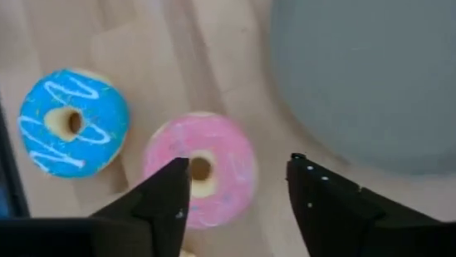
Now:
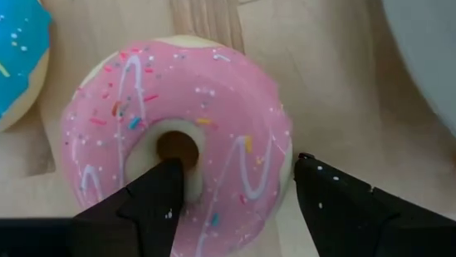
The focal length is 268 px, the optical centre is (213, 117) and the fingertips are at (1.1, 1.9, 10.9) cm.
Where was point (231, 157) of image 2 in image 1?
[227, 164]
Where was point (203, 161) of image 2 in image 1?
[214, 168]
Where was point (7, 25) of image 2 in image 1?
[117, 115]
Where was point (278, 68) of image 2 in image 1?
[243, 124]
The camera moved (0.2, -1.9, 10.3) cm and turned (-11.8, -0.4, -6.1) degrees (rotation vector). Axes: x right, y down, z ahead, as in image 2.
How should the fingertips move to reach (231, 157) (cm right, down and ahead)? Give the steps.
Match in image 1: (227, 164)
Lens distortion: small
Without the rotation = (227, 164) rotated by (11.8, 0.4, 6.1) degrees = (227, 110)
Shift in y = 110 − 157 = -47 px
Pixels from centre = 110 − 117 = -7 px
Depth = (focal length × move down − pixels from centre × move ahead) ÷ shift = (268 × (-1.9) − (-7) × 10.3) ÷ (-47) = (-509.2 − (-72.1)) ÷ (-47) = -437.1 ÷ (-47) = 9.3 cm
Right of the camera = (x − centre x) × depth ÷ focal length = (231 − 213) × 9.3 ÷ 268 = 0.6 cm
Down from the camera = (y − centre y) × depth ÷ focal length = (157 − 117) × 9.3 ÷ 268 = 1.4 cm
From the fingertips = (right, down, depth) − fingertips = (0.6, 1.4, 9.3) − (1.1, 1.9, 10.9) = (-0.5, -0.5, -1.6) cm
If I closed now, would that point be between the fingertips? maybe
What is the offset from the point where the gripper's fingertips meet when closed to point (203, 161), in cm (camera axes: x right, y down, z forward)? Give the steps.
Match in image 1: (214, 168)
Lens distortion: small
Without the rotation = (214, 168) rotated by (11.8, 0.4, 6.1) degrees = (213, 112)
Shift in y = 112 − 161 = -49 px
Pixels from centre = 112 − 117 = -5 px
Depth = (focal length × move down − pixels from centre × move ahead) ÷ shift = (268 × (-1.9) − (-5) × 10.3) ÷ (-49) = (-509.2 − (-51.5)) ÷ (-49) = -457.7 ÷ (-49) = 9.3 cm
Right of the camera = (x − centre x) × depth ÷ focal length = (203 − 213) × 9.3 ÷ 268 = -0.3 cm
Down from the camera = (y − centre y) × depth ÷ focal length = (161 − 117) × 9.3 ÷ 268 = 1.5 cm
From the fingertips = (right, down, depth) − fingertips = (-0.3, 1.5, 9.3) − (1.1, 1.9, 10.9) = (-1.4, -0.4, -1.6) cm
If I closed now, would that point be between the fingertips? yes
